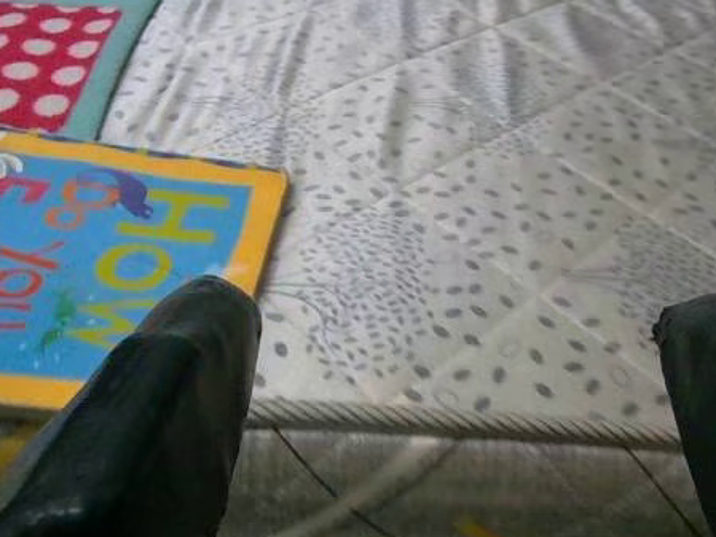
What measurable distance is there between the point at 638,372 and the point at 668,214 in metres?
0.123

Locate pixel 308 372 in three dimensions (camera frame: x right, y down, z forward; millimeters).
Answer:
(-21, 45, 278)

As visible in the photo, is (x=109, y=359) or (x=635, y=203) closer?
(x=109, y=359)

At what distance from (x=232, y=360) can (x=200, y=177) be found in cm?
28.1

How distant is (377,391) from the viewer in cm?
27.4

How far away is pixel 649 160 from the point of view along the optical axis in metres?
0.399

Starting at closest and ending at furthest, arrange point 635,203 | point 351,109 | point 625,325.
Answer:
point 625,325
point 635,203
point 351,109

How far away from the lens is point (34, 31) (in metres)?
0.446

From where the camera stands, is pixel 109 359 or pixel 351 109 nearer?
pixel 109 359

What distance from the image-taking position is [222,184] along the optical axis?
35.1cm

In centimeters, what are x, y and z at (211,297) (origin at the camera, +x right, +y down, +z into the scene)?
(-2.0, 0.4, 9.2)

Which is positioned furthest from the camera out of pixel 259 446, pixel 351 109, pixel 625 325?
pixel 351 109

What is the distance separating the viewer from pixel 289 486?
26.4cm

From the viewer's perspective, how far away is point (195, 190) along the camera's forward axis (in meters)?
0.344

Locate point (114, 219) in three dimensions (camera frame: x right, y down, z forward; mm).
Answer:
(-117, -24, 323)

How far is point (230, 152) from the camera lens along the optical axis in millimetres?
381

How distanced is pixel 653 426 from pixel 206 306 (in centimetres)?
24.4

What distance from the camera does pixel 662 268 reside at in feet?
1.095

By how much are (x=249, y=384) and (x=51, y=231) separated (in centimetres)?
25.1

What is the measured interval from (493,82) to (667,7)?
236 mm

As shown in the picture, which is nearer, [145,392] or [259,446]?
[145,392]

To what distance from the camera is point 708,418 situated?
8.2 cm

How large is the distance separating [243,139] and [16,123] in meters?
0.125
